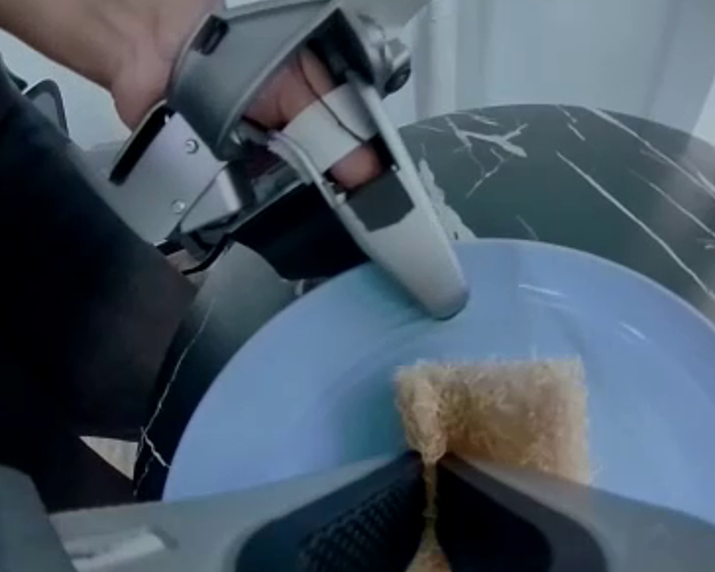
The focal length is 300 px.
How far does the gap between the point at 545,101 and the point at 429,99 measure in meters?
0.375

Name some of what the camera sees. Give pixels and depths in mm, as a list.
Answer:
- plate (688, 407): 73 mm
- tan sponge (495, 411): 95 mm

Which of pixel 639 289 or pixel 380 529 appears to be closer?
pixel 380 529

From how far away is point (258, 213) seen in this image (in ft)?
0.471

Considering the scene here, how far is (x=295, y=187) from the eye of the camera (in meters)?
0.134

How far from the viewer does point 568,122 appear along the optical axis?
0.942ft

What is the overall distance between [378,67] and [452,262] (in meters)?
0.076

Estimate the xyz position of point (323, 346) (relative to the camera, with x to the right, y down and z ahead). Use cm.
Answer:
(-1.6, 2.7, 13.6)

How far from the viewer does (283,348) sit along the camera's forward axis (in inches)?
5.12

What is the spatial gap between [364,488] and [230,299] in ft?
0.522

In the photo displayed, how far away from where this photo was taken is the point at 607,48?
0.353 metres

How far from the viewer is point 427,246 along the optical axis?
0.111 meters

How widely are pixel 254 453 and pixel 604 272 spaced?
177 millimetres

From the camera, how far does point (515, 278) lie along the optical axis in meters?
0.131

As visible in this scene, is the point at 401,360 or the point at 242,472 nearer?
the point at 242,472

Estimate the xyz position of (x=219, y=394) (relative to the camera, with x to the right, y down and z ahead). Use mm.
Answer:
(-58, 43, 117)

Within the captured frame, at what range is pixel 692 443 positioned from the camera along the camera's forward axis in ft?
0.214

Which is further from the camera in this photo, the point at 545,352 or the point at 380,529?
the point at 545,352
